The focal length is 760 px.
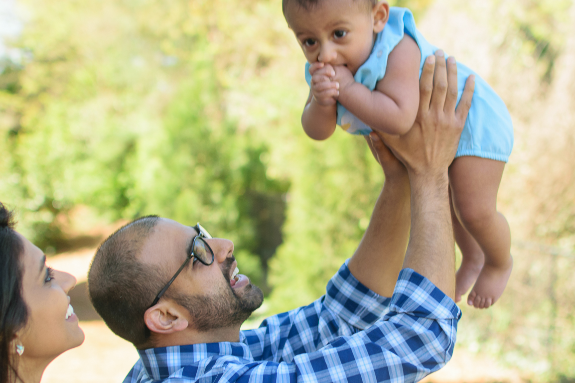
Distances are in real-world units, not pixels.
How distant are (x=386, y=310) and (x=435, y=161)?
0.41 metres

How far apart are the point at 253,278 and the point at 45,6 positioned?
579 inches

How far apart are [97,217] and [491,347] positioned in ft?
47.8

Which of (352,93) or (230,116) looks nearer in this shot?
(352,93)

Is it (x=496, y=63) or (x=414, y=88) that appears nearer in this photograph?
(x=414, y=88)

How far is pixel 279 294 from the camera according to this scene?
32.1 ft

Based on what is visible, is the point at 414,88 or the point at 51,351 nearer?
the point at 51,351

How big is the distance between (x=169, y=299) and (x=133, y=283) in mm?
100

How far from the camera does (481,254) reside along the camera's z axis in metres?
2.53

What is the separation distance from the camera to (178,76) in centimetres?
2068

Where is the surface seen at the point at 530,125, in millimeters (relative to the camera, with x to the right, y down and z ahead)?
(3104, -842, 9703)

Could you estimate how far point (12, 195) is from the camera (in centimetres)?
1970

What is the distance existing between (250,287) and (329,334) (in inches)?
14.0

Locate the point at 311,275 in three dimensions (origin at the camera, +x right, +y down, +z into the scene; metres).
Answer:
(0.29, 1.05, 9.43)

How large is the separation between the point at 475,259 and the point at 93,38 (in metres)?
20.7

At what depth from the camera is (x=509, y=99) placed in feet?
33.5

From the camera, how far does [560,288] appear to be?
8.47 meters

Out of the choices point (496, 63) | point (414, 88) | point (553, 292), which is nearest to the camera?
point (414, 88)

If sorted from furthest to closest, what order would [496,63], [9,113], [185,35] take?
1. [9,113]
2. [185,35]
3. [496,63]

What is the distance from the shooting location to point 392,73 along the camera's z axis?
6.85 ft

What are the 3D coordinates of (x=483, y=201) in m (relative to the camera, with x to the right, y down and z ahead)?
(0.55, 0.03, 2.14)

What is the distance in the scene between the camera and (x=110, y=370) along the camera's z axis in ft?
33.3

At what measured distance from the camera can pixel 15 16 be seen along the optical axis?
2755cm
